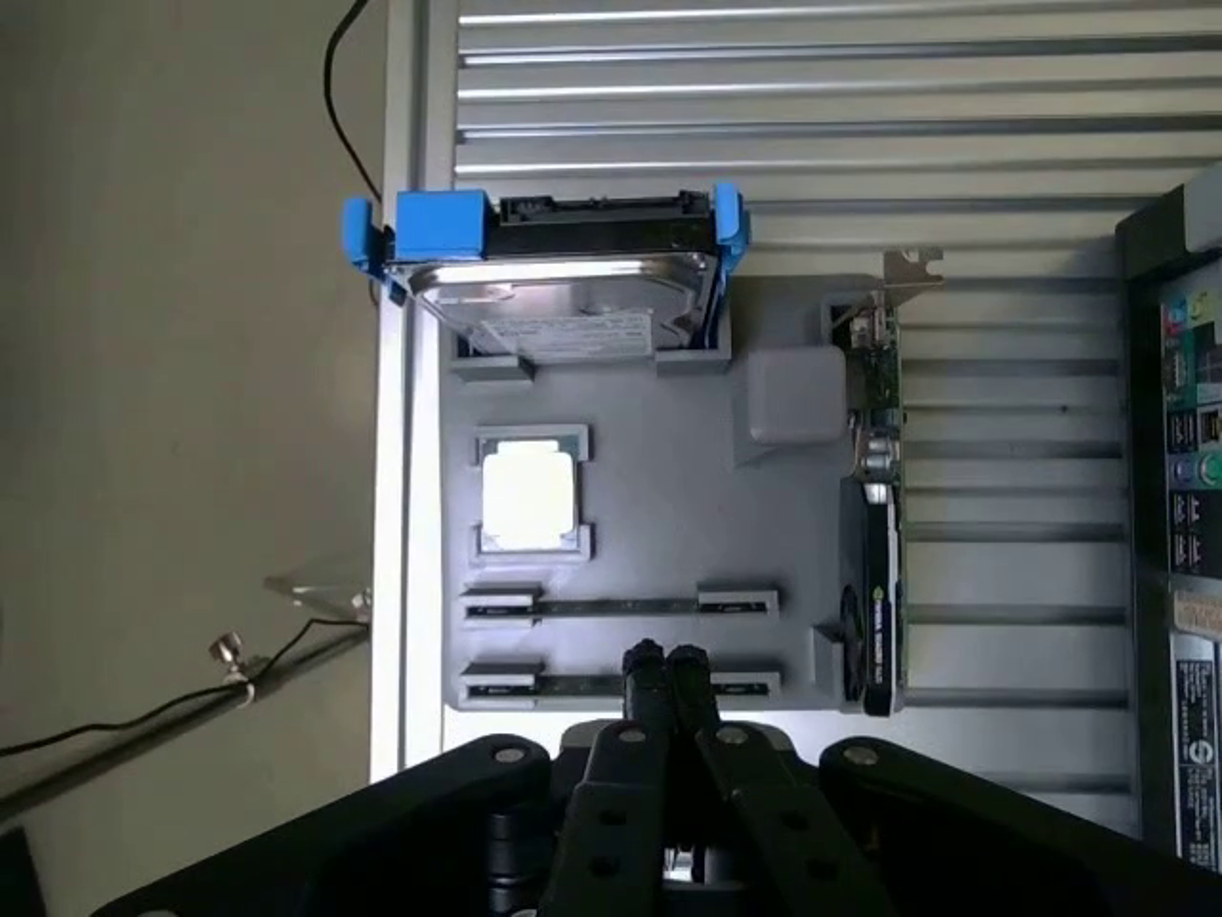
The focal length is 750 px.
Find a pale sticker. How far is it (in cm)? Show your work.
Location: (621, 335)
Edge pixels: (493, 336), (650, 336)
Size in the image = 650 - 493 = 157 px
True size ≈ 6.2 cm
Depth = focal length × true size / size in the image = 750 × 6.2 / 157 = 29.6 cm
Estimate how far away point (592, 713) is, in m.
0.361
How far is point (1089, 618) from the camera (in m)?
0.352
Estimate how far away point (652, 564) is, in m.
0.356
